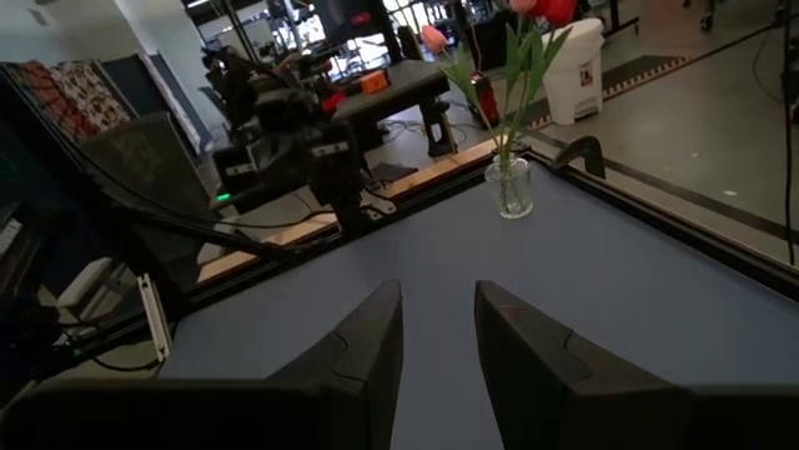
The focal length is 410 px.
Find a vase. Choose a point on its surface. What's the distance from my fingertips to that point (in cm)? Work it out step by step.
Where the fingertips would meet: at (442, 296), depth: about 10.9 cm
Vase: at (508, 181), depth: about 62.8 cm
Forward = object depth - fingertip depth = 62.8 - 10.9 = 51.9 cm
Right of the fingertips: about 15.3 cm
Down from the fingertips: about -8.8 cm
Distance = sqrt(forward^2 + right^2 + down^2) = sqrt(51.9^2 + 15.3^2 + (-8.8)^2) = 54.8 cm
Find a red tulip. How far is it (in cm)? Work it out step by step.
Location: (433, 39)
Edge pixels: (422, 28), (444, 50)
Size in pixels = sqrt((444 - 422)^2 + (50 - 28)^2) = 31 px
True size: about 5.0 cm
Depth = focal length * true size / size in pixels = 410 * 5.0 / 31 = 66.1 cm
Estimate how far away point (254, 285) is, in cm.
75.2
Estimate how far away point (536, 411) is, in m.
0.069
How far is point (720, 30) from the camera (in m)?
3.493
